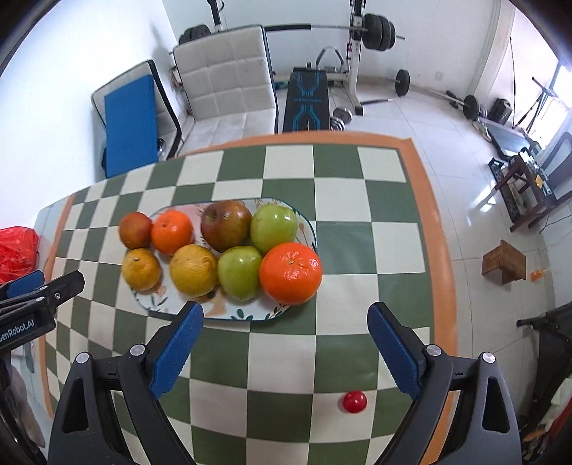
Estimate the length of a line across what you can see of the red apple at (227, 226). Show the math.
True size ≈ 5.9 cm
Edge pixels: (200, 226), (250, 226)
Size in pixels = 250 − 200 = 50 px
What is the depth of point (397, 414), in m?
0.187
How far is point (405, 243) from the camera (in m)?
0.273
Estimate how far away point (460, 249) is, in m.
0.954
